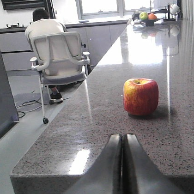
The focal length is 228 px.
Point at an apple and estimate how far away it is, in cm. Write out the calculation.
Pixel: (141, 96)
Endpoints: (141, 78), (141, 116)
Span in the image = 116 - 78 = 38 px
Physical span ≈ 7.2 cm
Distance = focal length × physical span / span in the image = 228 × 7.2 / 38 = 43.2 cm
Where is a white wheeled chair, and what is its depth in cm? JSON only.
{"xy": [58, 54], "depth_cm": 211.9}
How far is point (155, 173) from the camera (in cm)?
8.3
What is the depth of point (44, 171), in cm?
30.3
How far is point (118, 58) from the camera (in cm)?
94.5
